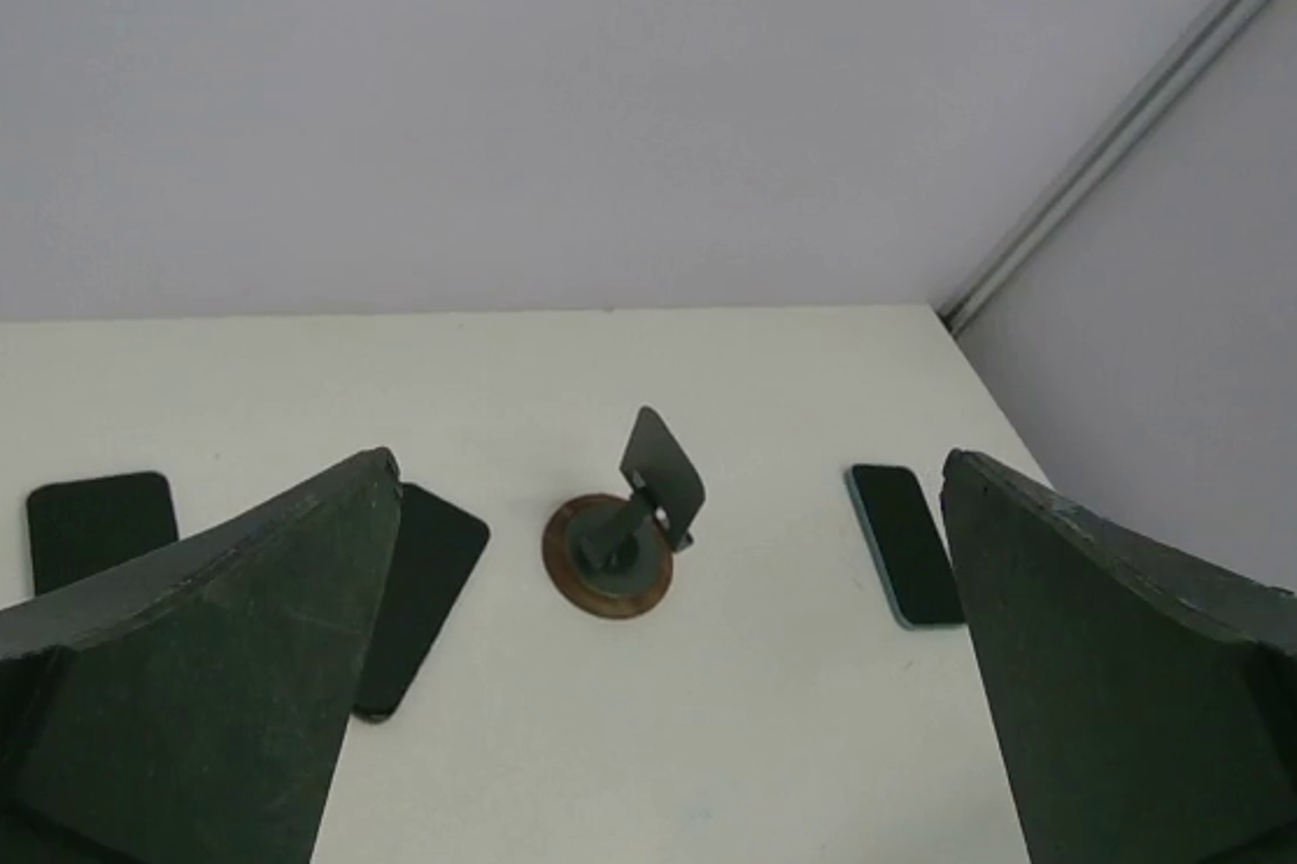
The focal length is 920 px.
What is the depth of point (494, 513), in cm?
61.5
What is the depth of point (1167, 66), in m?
0.81
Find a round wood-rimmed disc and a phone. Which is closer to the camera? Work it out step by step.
Round wood-rimmed disc: at (567, 578), depth ≈ 59.9 cm
Phone: at (888, 497), depth ≈ 77.2 cm
Comparison: 59.9 < 77.2
Answer: round wood-rimmed disc
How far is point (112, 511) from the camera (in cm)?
50.6
